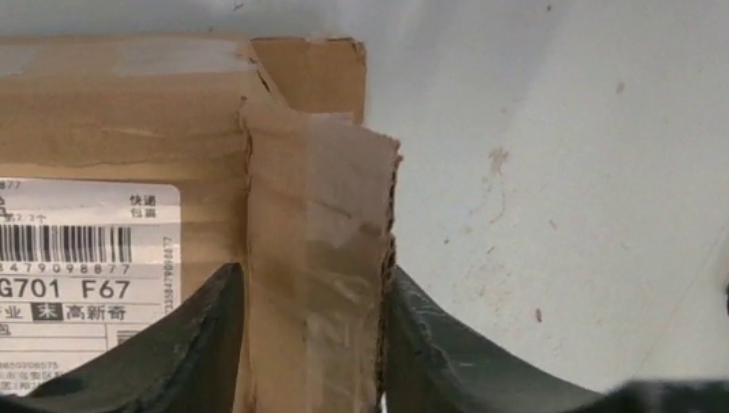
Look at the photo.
please estimate depth for the spot at (147,181) 13.5cm
Is the spot at (315,162) nearer the camera than the spot at (676,352) is? (yes/no) yes
is the spot at (372,280) behind the spot at (594,274) depth-wise
(yes/no) no
